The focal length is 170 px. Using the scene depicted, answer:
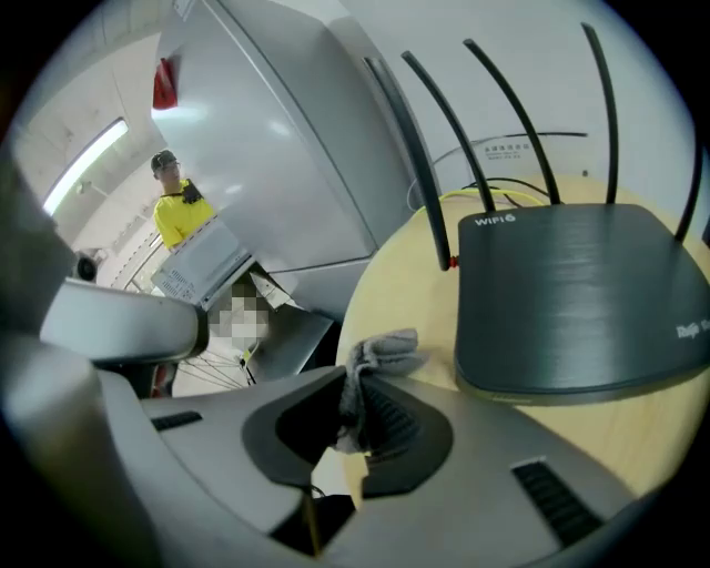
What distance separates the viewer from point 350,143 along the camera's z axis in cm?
30.6

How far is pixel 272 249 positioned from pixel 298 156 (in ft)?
1.091

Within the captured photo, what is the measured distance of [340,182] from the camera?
0.893 ft

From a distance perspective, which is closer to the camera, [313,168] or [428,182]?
[428,182]

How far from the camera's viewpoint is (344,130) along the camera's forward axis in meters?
0.294

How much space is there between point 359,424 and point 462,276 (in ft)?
0.411

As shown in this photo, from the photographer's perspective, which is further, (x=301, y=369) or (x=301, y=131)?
(x=301, y=369)

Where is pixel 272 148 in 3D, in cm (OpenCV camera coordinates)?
(-14.9, -24.3, 23.6)

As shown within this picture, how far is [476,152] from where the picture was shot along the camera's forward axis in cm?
29.6

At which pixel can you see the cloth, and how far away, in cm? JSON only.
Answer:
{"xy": [383, 356], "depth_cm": 10.7}

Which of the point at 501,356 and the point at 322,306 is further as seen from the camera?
the point at 322,306

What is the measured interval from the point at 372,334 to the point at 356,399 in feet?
0.269

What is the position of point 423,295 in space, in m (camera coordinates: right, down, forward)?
(0.075, 0.014, 0.174)

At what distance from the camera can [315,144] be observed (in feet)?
0.740

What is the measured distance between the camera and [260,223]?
1.404 feet

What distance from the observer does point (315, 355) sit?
52.7cm

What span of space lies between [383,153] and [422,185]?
0.466 m

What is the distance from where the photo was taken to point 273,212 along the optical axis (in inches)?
14.43
